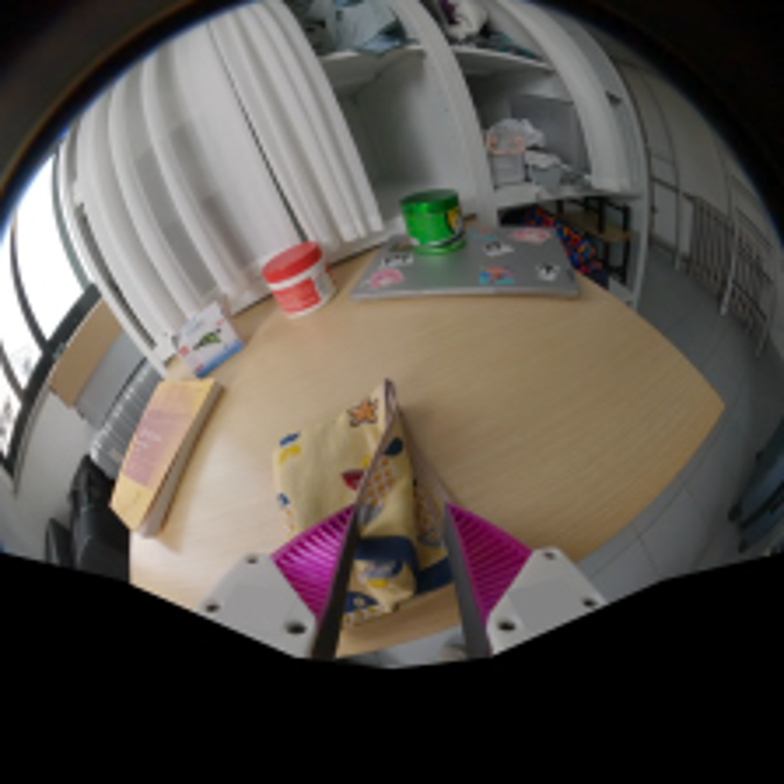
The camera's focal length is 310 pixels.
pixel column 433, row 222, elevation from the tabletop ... 0.071 m
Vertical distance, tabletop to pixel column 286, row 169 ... 0.217 m
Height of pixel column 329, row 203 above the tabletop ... 0.130 m
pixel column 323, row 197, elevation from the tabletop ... 0.145 m
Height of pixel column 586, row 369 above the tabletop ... 0.000 m
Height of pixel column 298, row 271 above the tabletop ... 0.072 m
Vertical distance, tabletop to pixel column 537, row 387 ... 0.000 m
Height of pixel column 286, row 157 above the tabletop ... 0.238 m
